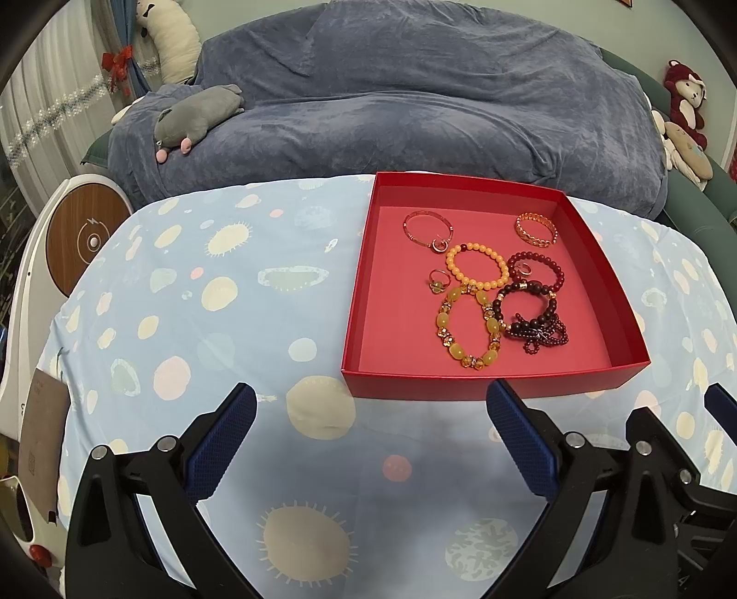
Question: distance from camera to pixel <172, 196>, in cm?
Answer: about 81 cm

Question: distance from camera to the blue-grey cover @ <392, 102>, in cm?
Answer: about 77 cm

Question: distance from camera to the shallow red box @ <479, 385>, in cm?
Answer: about 16 cm

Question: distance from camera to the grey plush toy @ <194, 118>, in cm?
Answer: about 72 cm

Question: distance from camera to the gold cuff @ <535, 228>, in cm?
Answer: about 30 cm

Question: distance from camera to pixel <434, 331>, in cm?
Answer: about 23 cm

